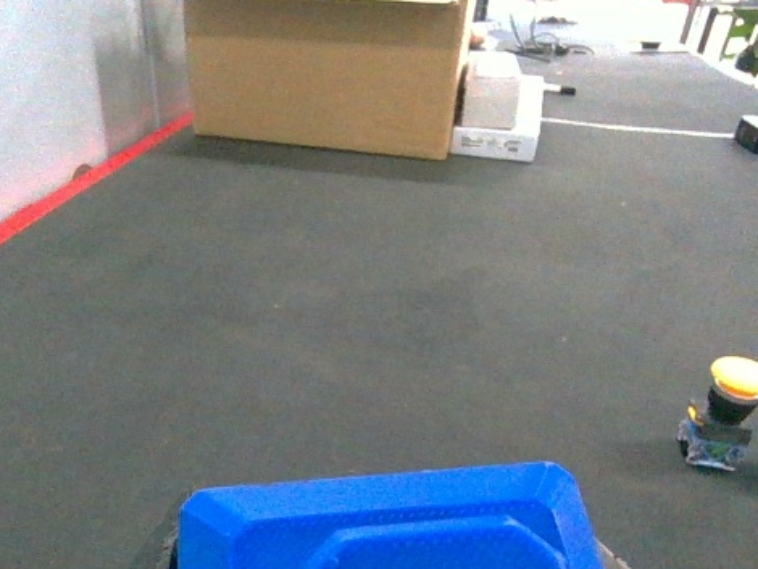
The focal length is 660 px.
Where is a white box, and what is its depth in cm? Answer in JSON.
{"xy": [491, 74], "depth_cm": 109.0}
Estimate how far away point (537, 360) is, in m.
0.608
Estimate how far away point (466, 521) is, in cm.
6.8
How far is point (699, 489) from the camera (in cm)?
46.6
